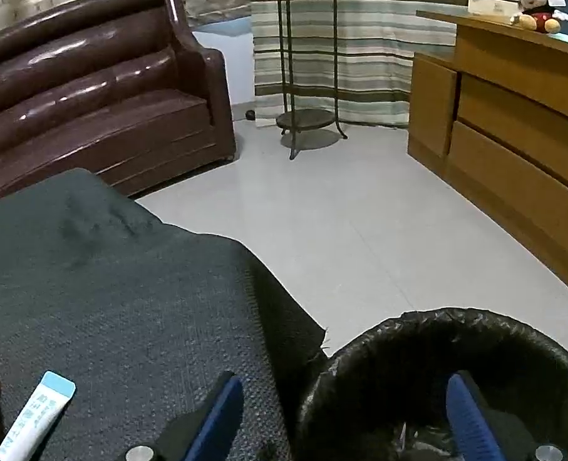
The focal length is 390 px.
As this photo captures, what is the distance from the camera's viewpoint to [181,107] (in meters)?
1.55

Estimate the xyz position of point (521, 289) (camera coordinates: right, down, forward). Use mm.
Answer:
(661, 153, 924)

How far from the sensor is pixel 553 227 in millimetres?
909

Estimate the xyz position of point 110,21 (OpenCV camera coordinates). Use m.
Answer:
(-0.940, -1.107, 1.666)

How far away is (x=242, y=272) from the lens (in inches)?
8.48

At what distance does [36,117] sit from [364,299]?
1707 millimetres

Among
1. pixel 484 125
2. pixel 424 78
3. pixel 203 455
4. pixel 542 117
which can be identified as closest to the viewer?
pixel 203 455

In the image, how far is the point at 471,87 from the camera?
43.89 inches

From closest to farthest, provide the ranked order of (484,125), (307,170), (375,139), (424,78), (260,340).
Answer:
(260,340) → (484,125) → (424,78) → (307,170) → (375,139)

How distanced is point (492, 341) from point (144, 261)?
26.8 centimetres

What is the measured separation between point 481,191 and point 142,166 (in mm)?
1332

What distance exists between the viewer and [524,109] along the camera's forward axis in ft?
2.98

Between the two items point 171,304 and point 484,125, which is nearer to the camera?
point 171,304

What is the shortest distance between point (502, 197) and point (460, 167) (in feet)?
0.76

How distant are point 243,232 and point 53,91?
1.32 meters

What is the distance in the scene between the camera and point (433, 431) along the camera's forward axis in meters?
0.32

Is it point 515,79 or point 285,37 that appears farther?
point 285,37

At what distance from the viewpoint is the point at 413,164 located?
5.223ft

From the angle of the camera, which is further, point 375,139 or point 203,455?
point 375,139

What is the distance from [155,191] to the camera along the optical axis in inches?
64.60

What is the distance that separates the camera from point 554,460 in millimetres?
57

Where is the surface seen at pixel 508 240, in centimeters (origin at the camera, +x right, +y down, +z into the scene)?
(72.4, 1.6, 110.6)

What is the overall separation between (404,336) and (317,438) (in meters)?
0.11
